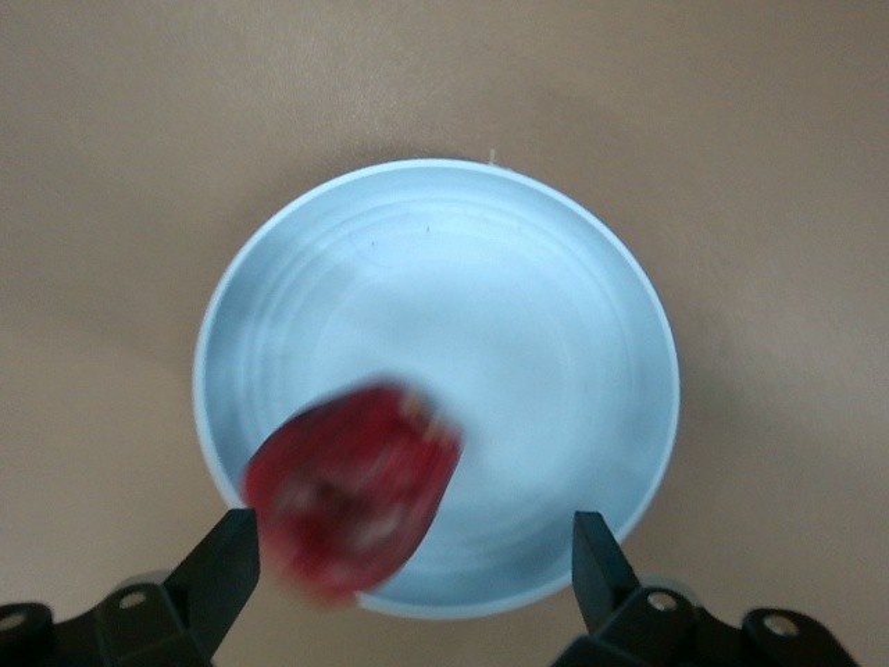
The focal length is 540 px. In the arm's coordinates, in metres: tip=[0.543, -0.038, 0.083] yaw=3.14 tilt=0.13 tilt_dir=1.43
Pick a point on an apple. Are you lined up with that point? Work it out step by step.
Apple: pixel (356, 489)
Spot straight below the gripper: (421, 498)
Offset right in the picture ≈ -0.022 m
Offset up in the picture ≈ 0.007 m
Picture right, in the arm's axes = (cos(yaw), sin(yaw)) = (cos(3.14), sin(3.14)) = (-1.000, 0.002)
Picture up, in the arm's axes = (-sin(yaw), cos(yaw)) = (-0.002, -1.000)
Move = offset right × picture right + offset up × picture up = -0.022 × (-1.000, 0.002) + 0.007 × (-0.002, -1.000) = (0.022, -0.007) m
Target = tip + move = (0.543, -0.038) + (0.022, -0.007) = (0.565, -0.045) m
Distance to move = √(0.022² + (-0.007)²) = 0.023 m
Lined up (within 0.02 m)? 0.023 ≥ 0.02, so no
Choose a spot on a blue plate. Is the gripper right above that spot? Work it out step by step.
Blue plate: pixel (556, 320)
Spot straight below the gripper: (421, 498)
Offset right in the picture ≈ 0.057 m
Offset up in the picture ≈ 0.052 m
Picture right, in the arm's axes = (cos(yaw), sin(yaw)) = (cos(3.14), sin(3.14)) = (-1.000, 0.002)
Picture up, in the arm's axes = (-sin(yaw), cos(yaw)) = (-0.002, -1.000)
Move = offset right × picture right + offset up × picture up = 0.057 × (-1.000, 0.002) + 0.052 × (-0.002, -1.000) = (-0.057, -0.052) m
Target = tip + move = (0.543, -0.038) + (-0.057, -0.052) = (0.486, -0.090) m
Distance to move = √((-0.057)² + (-0.052)²) = 0.077 m
Lined up (within 0.02 m)? 0.077 ≥ 0.02, so no
